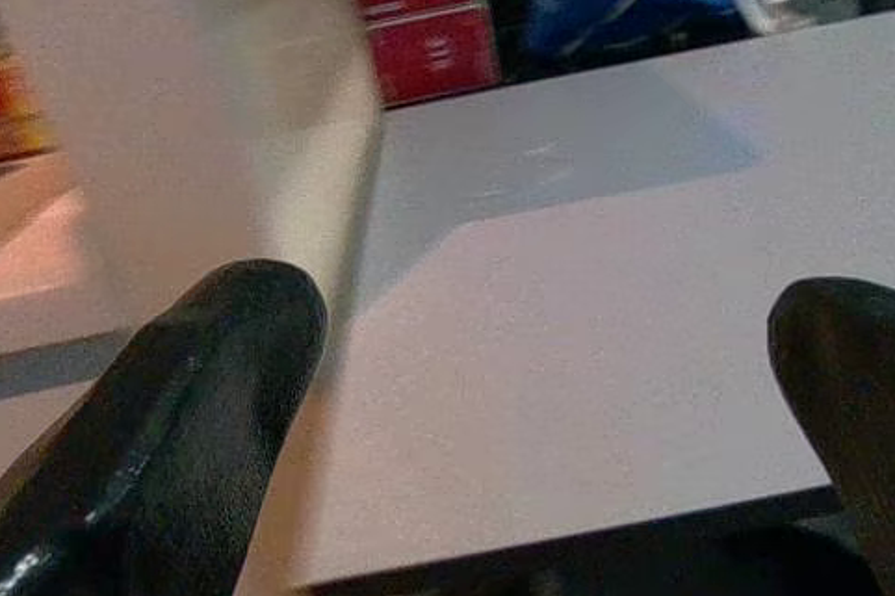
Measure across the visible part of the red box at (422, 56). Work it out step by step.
Real size ~ 13.4 cm
Edge pixels: (376, 65), (491, 44)
Size in pixels = sqrt((491 - 376)**2 + (65 - 44)**2) = 117 px
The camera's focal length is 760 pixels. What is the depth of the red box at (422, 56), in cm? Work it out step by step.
Depth = focal length * real size / size in pixels = 760 * 13.4 / 117 = 87.0 cm
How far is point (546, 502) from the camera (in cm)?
29.0
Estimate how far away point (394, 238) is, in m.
0.526
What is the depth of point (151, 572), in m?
0.061
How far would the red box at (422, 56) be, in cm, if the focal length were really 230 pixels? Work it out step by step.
Depth = focal length * real size / size in pixels = 230 * 13.4 / 117 = 26.3 cm
